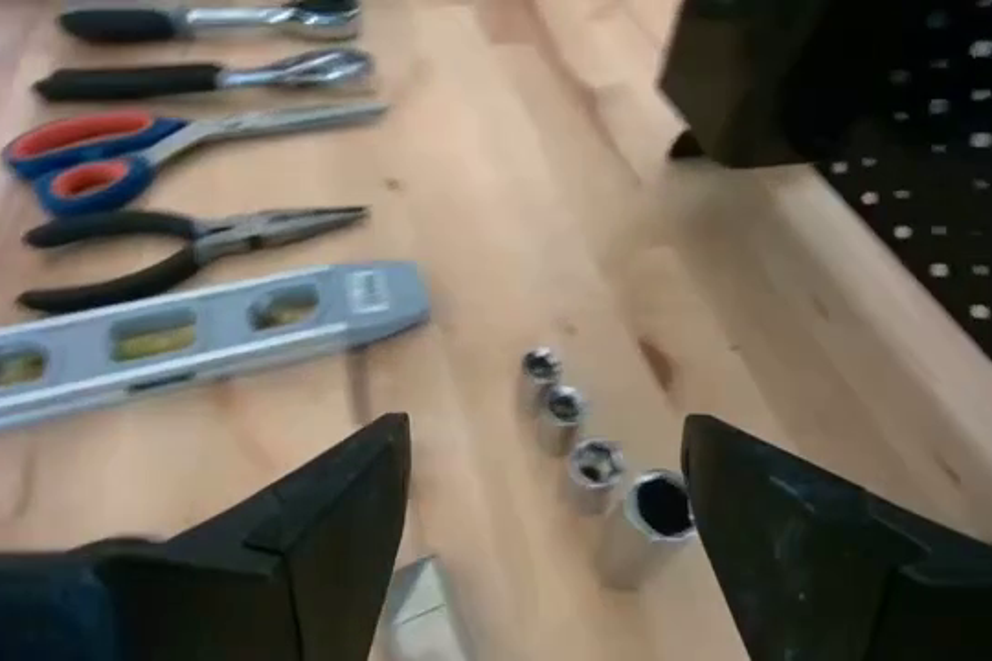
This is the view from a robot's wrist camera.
> If detections are sorted by top-left-origin y in ascending order, which comes first, the silver level or the scissors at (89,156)?
the scissors
> A stop to keep the silver level from being dragged toward the gripper should go on which side of the silver level, left or right, in the camera's view?
right
> Of right or left, which half of the picture lacks the silver level?
right
> To centre the scissors in view, should the wrist camera pan right or left?
left
> Is a right pan the correct fix for the scissors being off-centre?
no
